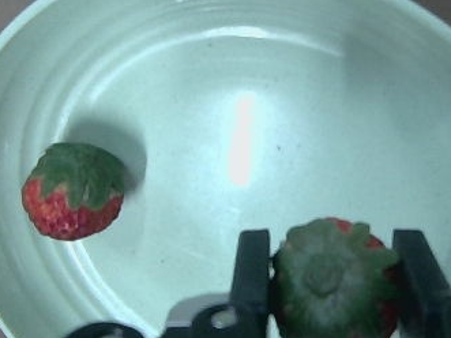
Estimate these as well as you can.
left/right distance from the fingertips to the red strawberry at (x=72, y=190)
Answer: left by 8 cm
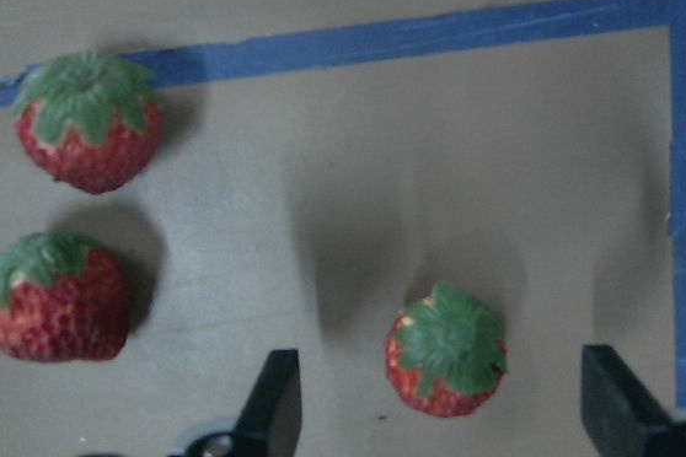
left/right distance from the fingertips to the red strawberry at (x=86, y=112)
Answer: left by 8 cm
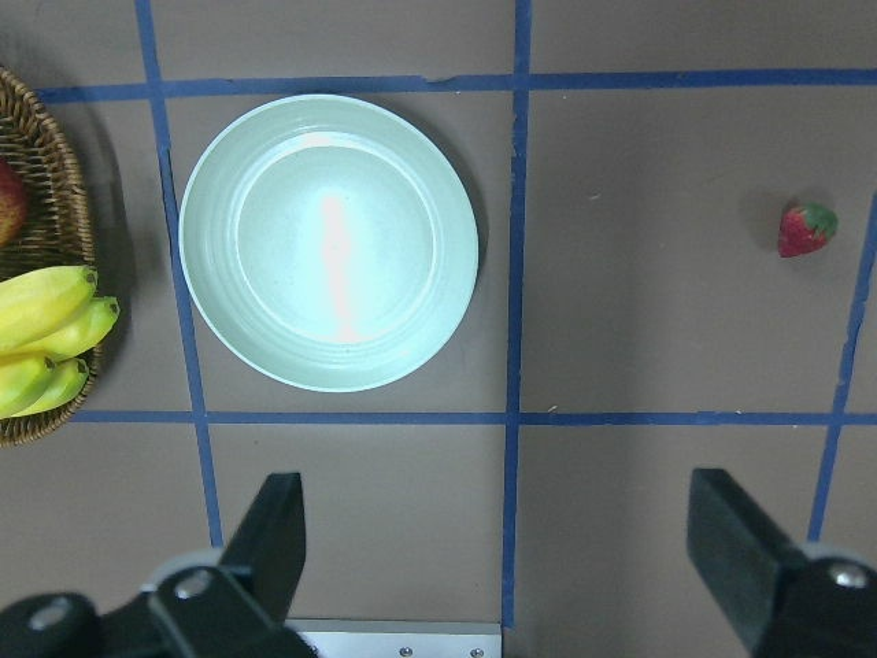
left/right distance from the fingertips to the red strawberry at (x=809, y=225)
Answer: right by 21 cm
